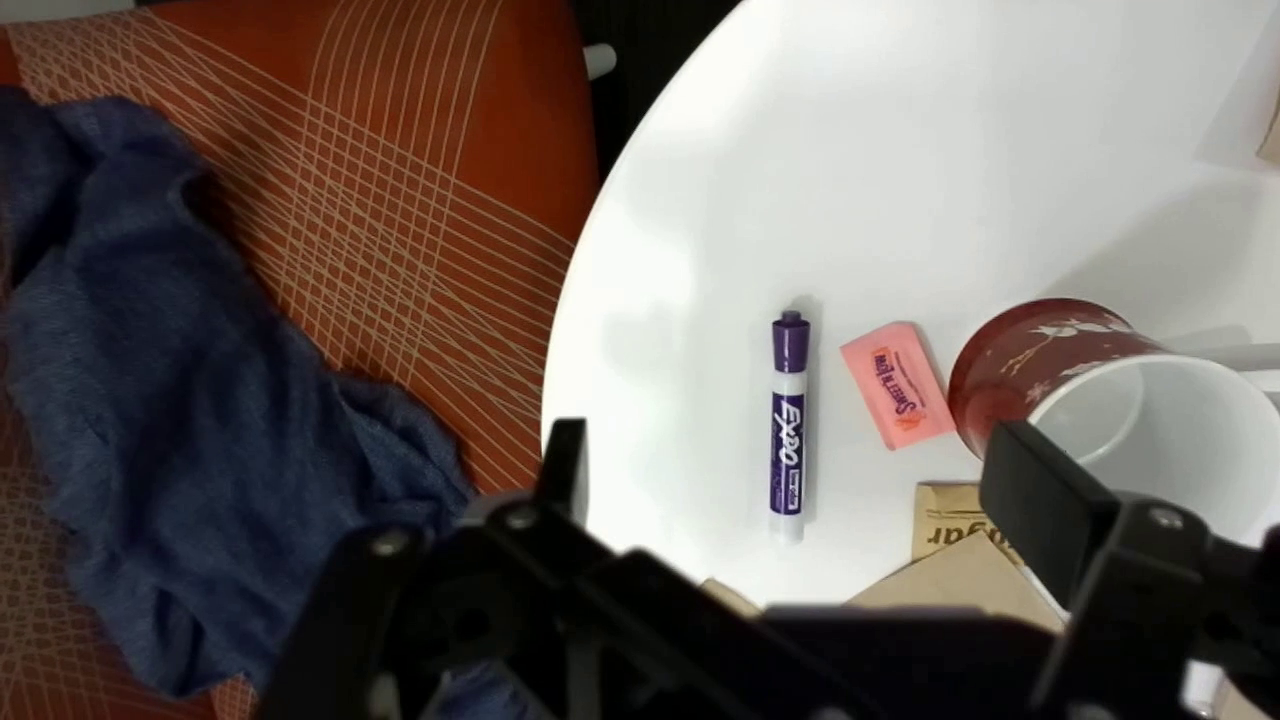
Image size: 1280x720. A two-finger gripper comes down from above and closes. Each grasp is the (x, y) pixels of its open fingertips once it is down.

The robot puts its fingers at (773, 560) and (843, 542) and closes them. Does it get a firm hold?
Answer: No

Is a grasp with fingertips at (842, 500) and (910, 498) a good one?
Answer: No

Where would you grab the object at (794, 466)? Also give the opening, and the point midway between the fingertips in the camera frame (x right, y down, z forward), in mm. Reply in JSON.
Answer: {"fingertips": [[749, 430], [825, 431]], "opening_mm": 38, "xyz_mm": [72, 35, 373]}

